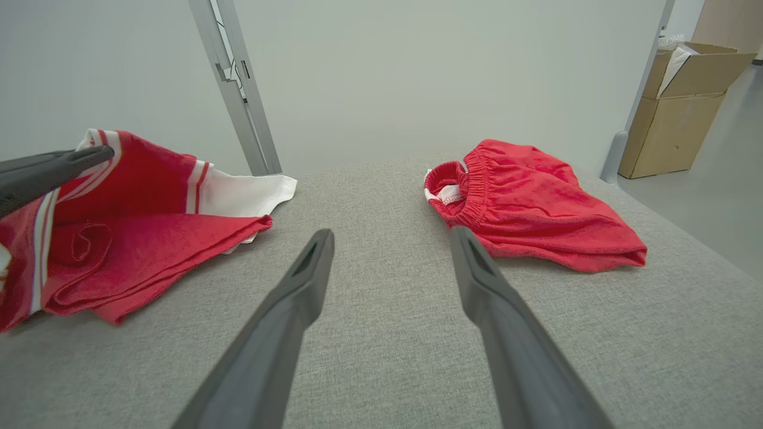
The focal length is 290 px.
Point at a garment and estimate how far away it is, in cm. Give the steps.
Location: (102, 243)
Edge pixels: (140, 138), (150, 300)
Size in the image = √((150 − 140)² + (300 − 138)²) = 162 px
True size ≈ 13.1 cm
Distance = focal length × true size / size in the image = 290 × 13.1 / 162 = 23.5 cm
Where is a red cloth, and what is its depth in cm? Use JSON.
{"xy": [523, 206], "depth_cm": 24.2}
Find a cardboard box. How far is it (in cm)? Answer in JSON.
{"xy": [695, 72], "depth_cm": 84.0}
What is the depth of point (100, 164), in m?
0.22
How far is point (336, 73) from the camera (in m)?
0.64
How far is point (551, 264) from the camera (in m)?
0.24
